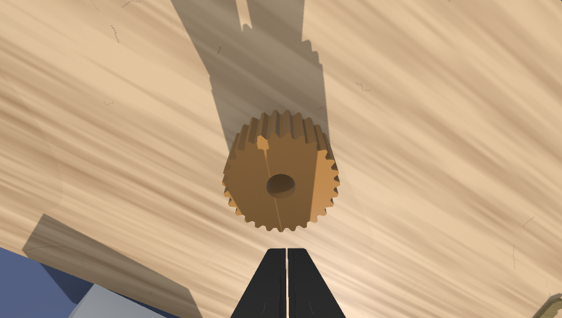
> For this image, determine the depth of the gear located at (281,158). Measure in metres. Reply in plain English.
The gear located at (281,158) is at a depth of 0.106 m.
> So how far away from us is the spot at (383,275) in this picture, in metres? Reply in plain English.
The spot at (383,275) lies at roughly 0.163 m from the camera.
> Find which of the spot at (364,256) and the spot at (488,48) lies farther from the camera. Reply in plain English.
Of the spot at (364,256) and the spot at (488,48), the more distant from the viewpoint is the spot at (364,256).
> Say how far the spot at (364,256) is from the gear located at (281,158). Measure in metres. Reply in plain English.
In the real scene, the spot at (364,256) and the gear located at (281,158) are separated by 0.082 m, point to point.
> Determine whether the spot at (484,175) or the spot at (401,13) is closer to the camera. Reply in plain English.
Between the spot at (484,175) and the spot at (401,13), the one more in the foreground is the spot at (401,13).
> Estimate, in the real 3D scene, the distance from the spot at (484,175) to the spot at (383,275). Measure in metres. Reply in plain English.
The spot at (383,275) lies at a distance from the spot at (484,175) of about 0.070 m.
> Is the gap between the camera and the spot at (196,287) smaller than 0.41 m?
yes
